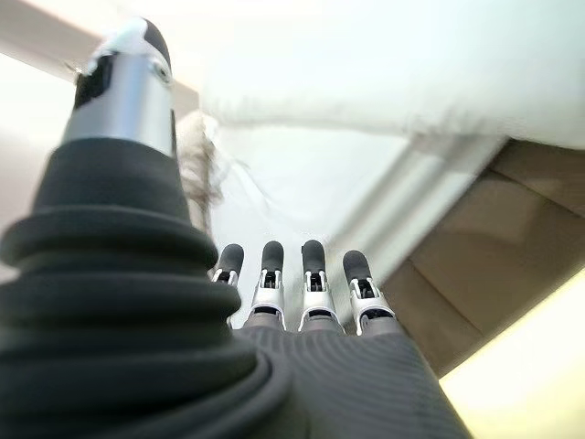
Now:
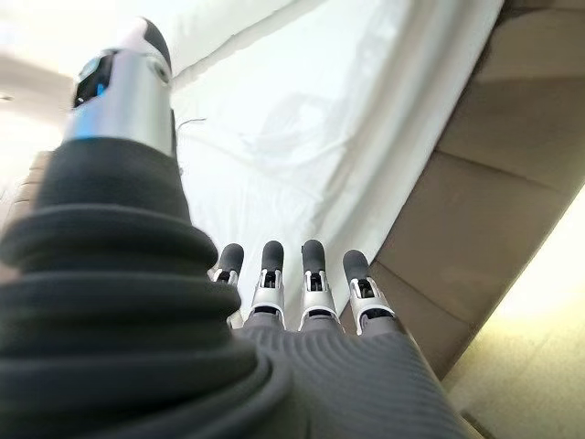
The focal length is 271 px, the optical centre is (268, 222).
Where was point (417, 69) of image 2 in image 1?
[399, 198]
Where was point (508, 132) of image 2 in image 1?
[461, 263]
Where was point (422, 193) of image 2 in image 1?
[391, 283]
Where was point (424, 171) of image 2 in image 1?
[397, 267]
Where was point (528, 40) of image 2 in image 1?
[498, 199]
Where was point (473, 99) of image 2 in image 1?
[445, 227]
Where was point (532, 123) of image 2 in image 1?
[479, 265]
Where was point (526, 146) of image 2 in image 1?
[470, 280]
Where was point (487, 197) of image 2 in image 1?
[433, 306]
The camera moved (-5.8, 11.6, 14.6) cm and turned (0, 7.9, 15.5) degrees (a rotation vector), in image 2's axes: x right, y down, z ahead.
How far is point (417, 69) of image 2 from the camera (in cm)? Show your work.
Match in image 1: (399, 198)
Lens distortion: small
With the camera's turn undone = (399, 198) rotated by (0, -7.9, -15.5) degrees = (346, 172)
Shift in y = 172 - 69 = 103 px
Pixels from centre = 172 - 222 = -50 px
Depth = (focal length * move down - pixels from centre * move ahead) / shift = (271 * 11.6 - (-50) * 14.6) / 103 = (3143.6 - (-730)) / 103 = 3873.6 / 103 = 37.6 cm
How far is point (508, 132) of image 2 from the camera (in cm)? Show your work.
Match in image 1: (461, 263)
Lens distortion: small
With the camera's turn undone = (461, 263) rotated by (0, -7.9, -15.5) degrees = (413, 216)
Shift in x = 413 - 508 = -95 px
Pixels from centre = 413 - 268 = 145 px
Depth = (focal length * move right - pixels from centre * move ahead) / shift = (271 * (-5.8) - 145 * 14.6) / (-95) = (-1571.8 - 2117) / (-95) = -3688.8 / (-95) = 38.8 cm
